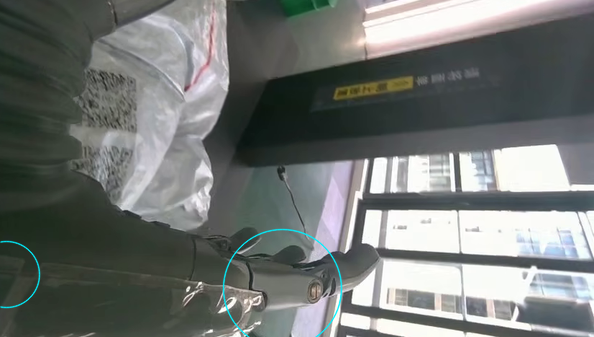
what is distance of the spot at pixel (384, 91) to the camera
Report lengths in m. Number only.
0.360
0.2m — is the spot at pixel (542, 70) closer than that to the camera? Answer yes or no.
no
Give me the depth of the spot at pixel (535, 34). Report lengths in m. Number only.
0.319
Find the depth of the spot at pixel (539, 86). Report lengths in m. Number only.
0.277
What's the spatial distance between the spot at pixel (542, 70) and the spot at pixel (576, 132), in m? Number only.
0.068
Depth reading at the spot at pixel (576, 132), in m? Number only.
0.257
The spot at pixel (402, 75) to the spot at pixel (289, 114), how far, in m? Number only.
0.147
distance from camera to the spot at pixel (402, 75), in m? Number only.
0.366
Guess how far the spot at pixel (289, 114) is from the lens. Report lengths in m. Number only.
0.410
